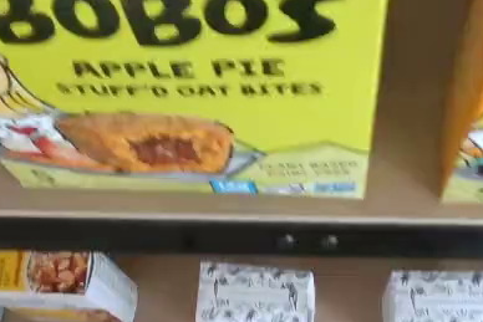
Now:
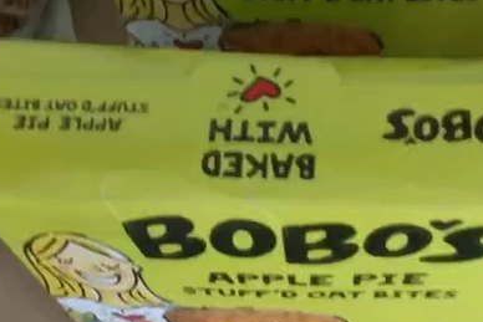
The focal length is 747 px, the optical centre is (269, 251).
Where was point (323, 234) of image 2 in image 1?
[160, 4]
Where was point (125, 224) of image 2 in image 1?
out of view
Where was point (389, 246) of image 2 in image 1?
[230, 20]
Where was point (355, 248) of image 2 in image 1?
[198, 23]
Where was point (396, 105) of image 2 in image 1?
out of view
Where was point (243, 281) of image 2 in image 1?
[108, 73]
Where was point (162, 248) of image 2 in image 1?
[14, 29]
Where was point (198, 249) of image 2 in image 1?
[49, 29]
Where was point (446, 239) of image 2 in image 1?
[281, 9]
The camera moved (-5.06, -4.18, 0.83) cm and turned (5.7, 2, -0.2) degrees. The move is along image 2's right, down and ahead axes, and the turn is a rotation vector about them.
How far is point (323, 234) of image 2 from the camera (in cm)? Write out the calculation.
In image 1: (160, 4)
Lens distortion: small
Corrected for the turn = (160, 4) rotated by (-5.7, -2, 0.2) degrees = (137, 83)
Parallax in x = 137 − 323 = -186 px
Pixels from centre = 137 − 269 = -132 px
Depth = (focal length × move right − pixels from centre × move ahead) ÷ parallax = (747 × (-5.06) − (-132) × 0.83) ÷ (-186) = (-3779.82 − (-109.56)) ÷ (-186) = -3670.26 ÷ (-186) = 19.7 cm
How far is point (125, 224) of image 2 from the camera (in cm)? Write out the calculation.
In image 1: out of view, so can't triangulate
Depth ≈ 20.1 cm
